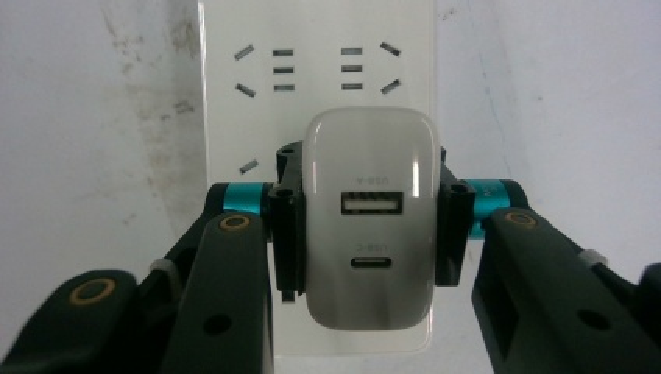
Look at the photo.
Query: Edge to edge, how wide is the white charger, in centimeters? Roughly is fine. Say it as you would aloud.
Result: Three centimetres.
